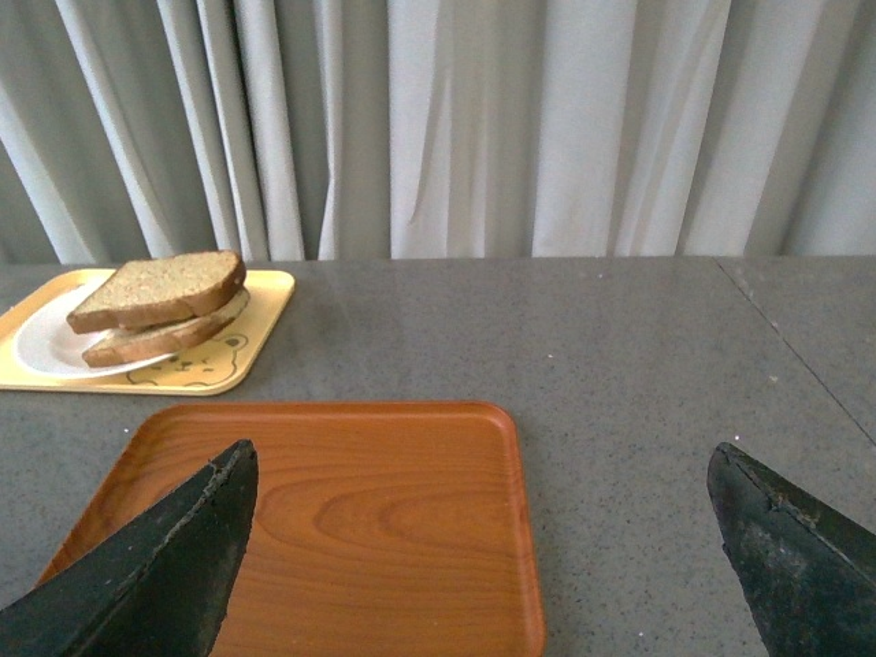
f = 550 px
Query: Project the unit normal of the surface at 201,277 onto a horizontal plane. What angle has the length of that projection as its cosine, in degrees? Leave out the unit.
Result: 83
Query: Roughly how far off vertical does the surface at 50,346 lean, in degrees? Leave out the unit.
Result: 87
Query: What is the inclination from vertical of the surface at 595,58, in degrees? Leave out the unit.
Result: 3
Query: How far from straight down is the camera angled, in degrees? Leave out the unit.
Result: 56
